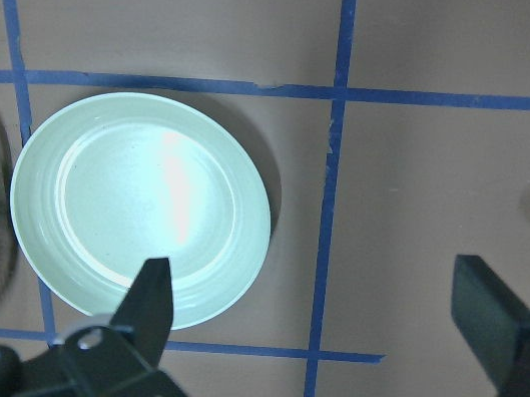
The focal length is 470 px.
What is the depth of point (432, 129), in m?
0.350
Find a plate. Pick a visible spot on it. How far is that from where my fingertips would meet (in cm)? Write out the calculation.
Where the fingertips would meet: at (310, 269), depth ≈ 15.9 cm
Plate: at (127, 178), depth ≈ 36.4 cm
Forward = object depth - fingertip depth = 36.4 - 15.9 = 20.5 cm
Right of the fingertips ≈ -12.8 cm
Down from the fingertips ≈ -2.0 cm
Total distance = √(forward² + right² + down²) = √(20.5² + (-12.8)² + (-2.0)²) = 24.3 cm
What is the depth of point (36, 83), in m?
0.348
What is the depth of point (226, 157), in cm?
34.7
